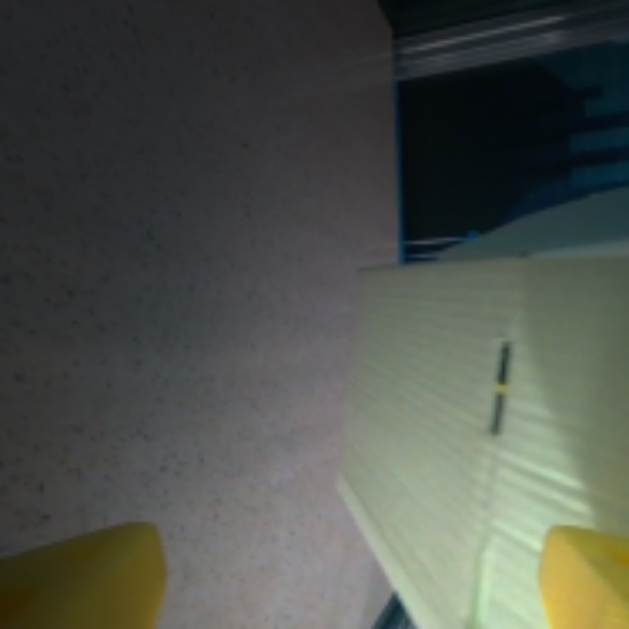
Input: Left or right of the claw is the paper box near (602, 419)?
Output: Easy: right.
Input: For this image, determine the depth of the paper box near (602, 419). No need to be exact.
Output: That's 0.10 meters.
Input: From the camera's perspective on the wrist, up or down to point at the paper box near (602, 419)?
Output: I'd say up.
